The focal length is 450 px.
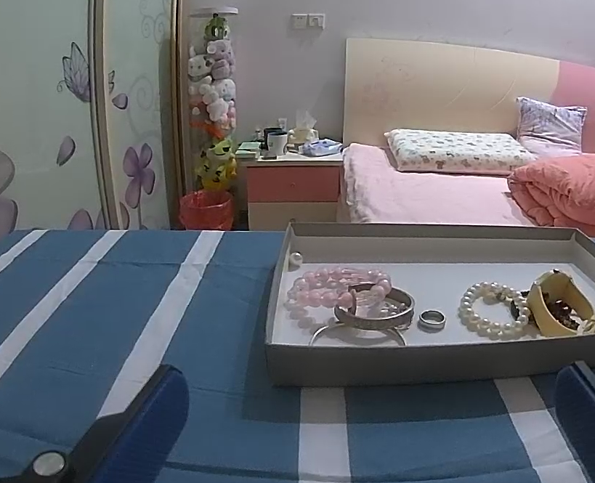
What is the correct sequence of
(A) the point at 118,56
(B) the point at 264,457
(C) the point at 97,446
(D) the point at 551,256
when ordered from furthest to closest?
1. (A) the point at 118,56
2. (D) the point at 551,256
3. (B) the point at 264,457
4. (C) the point at 97,446

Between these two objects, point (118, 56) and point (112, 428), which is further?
point (118, 56)

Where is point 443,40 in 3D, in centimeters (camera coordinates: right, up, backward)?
(73.4, 107.1, -209.5)

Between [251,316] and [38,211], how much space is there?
1.084m

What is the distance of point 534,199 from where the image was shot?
1.443 metres

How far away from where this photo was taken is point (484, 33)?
2.056 m

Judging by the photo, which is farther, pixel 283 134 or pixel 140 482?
pixel 283 134

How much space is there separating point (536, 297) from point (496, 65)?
2.166 m

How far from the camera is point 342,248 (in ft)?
1.501

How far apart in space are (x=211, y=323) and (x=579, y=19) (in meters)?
2.659

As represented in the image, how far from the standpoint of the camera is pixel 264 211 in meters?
2.154

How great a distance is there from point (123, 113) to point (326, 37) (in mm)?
1111

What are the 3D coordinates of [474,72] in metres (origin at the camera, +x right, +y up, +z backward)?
(0.895, 0.893, -2.086)

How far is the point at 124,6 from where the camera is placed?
1522mm

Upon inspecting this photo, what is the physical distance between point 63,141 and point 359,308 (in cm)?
127.6

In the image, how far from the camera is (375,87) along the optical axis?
85.03 inches

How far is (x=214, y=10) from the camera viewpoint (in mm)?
1982

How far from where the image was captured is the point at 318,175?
81.00 inches

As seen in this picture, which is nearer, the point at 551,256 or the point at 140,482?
the point at 140,482

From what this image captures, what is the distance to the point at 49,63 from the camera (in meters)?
1.127

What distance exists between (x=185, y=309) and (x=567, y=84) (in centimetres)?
247.2

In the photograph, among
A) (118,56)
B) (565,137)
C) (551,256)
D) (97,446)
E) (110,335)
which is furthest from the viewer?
(565,137)

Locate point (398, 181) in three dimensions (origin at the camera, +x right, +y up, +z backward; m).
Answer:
(0.401, 0.243, -1.747)
